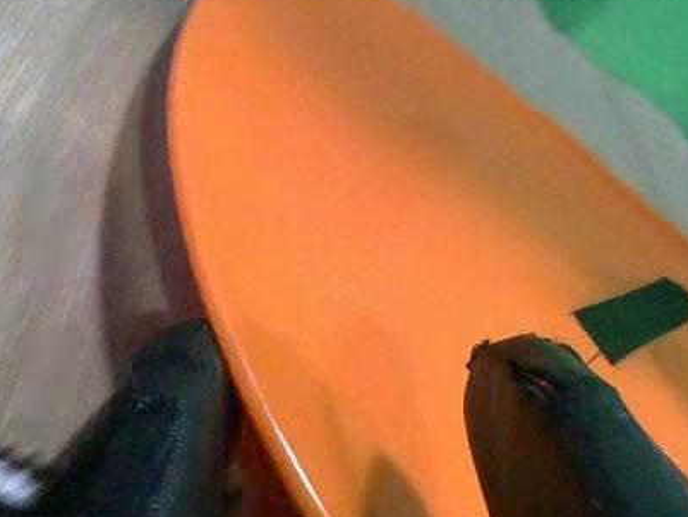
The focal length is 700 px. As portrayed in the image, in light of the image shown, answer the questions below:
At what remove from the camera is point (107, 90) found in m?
0.138

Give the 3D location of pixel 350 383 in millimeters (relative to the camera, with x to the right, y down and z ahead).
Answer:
(1, 22, 122)

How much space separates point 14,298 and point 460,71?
0.196 meters

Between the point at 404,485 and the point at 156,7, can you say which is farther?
the point at 156,7

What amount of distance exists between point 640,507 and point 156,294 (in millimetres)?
81

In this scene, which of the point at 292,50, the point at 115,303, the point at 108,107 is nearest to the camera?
the point at 115,303

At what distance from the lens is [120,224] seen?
0.121 metres

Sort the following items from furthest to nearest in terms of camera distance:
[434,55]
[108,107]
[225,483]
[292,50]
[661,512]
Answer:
1. [434,55]
2. [292,50]
3. [108,107]
4. [225,483]
5. [661,512]

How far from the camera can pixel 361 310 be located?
5.58 inches

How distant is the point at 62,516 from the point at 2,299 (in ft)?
0.161

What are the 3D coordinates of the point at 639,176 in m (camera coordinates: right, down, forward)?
(0.147, -0.040, 0.361)

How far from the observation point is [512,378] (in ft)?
0.278

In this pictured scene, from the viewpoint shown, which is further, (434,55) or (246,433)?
(434,55)

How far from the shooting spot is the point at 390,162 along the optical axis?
0.197 meters

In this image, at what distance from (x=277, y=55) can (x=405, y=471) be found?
111mm

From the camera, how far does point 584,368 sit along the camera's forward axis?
8.6 centimetres

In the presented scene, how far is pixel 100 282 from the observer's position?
4.38 inches

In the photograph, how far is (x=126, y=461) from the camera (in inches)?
2.58

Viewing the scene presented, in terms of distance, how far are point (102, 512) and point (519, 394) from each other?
0.048 meters

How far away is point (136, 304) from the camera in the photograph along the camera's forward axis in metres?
0.113

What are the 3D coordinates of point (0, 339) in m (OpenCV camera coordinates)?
(-0.049, 0.011, 0.096)

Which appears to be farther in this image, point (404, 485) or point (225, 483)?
point (404, 485)

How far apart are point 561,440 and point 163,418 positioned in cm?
4.2
